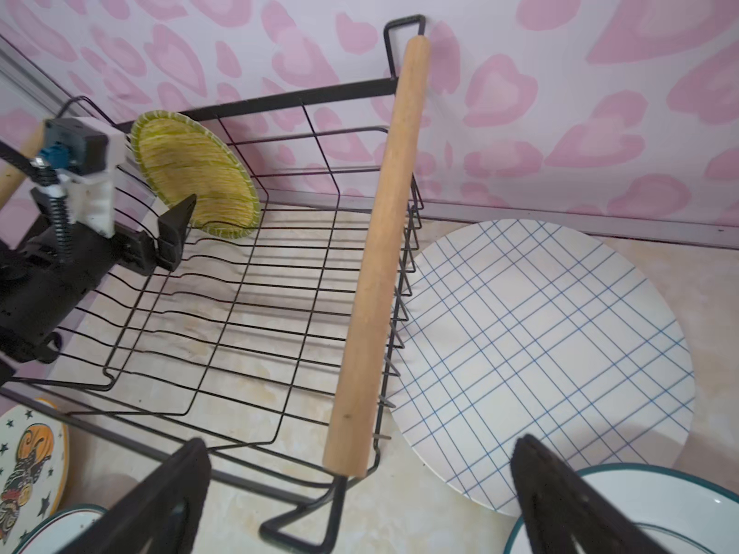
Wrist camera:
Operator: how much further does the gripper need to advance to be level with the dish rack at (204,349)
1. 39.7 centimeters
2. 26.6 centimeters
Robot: 2.
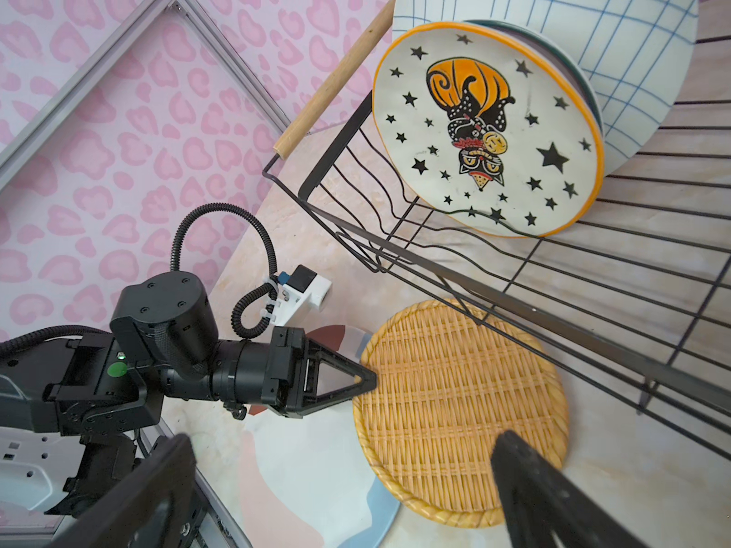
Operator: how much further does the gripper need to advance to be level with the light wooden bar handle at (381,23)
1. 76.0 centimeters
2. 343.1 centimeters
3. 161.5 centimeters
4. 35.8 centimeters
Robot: 4.
